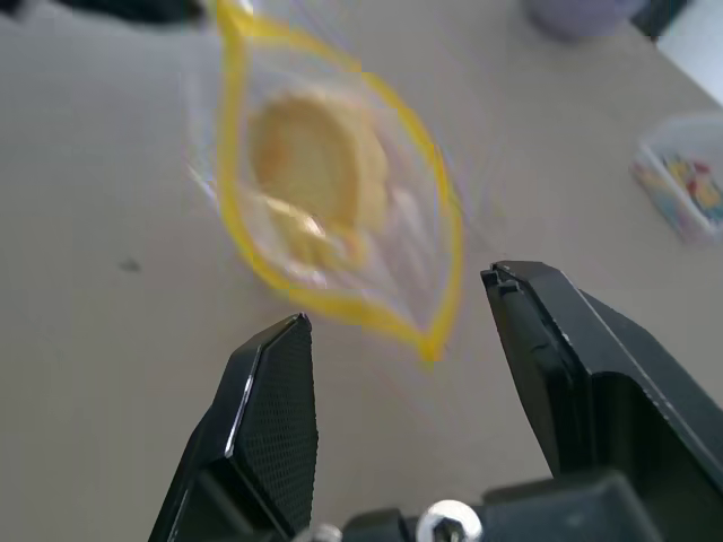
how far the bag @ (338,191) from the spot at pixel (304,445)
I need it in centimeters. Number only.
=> 18.1
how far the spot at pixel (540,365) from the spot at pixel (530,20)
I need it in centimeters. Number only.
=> 46.5
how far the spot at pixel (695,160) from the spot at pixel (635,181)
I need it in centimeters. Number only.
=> 7.0
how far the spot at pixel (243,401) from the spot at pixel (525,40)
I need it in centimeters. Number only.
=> 44.3
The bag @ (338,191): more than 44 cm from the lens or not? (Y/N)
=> N
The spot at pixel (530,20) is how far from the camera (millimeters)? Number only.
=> 427
